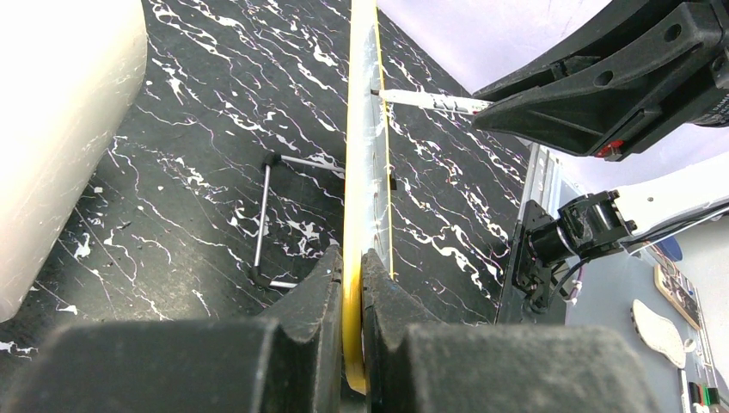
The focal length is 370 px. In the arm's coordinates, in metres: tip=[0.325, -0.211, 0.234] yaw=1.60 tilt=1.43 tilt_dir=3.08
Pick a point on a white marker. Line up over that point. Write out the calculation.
White marker: pixel (429, 101)
Where the gripper would land: (351, 254)
Error right in the picture ≈ 0.063 m
Error up in the picture ≈ 0.125 m
Picture right, in the arm's axes = (cos(yaw), sin(yaw)) = (cos(1.60), sin(1.60)) = (-0.029, 1.000)
Picture up, in the arm's axes = (-sin(yaw), cos(yaw)) = (-1.000, -0.029)
Move = error right × picture right + error up × picture up = 0.063 × (-0.029, 1.000) + 0.125 × (-1.000, -0.029) = (-0.127, 0.059) m
Goal = tip + move = (0.325, -0.211) + (-0.127, 0.059) = (0.198, -0.152) m
Distance to move = √((-0.127)² + 0.059²) = 0.140 m
Lined up before moving (within 0.02 m)? 0.140 ≥ 0.02, so no
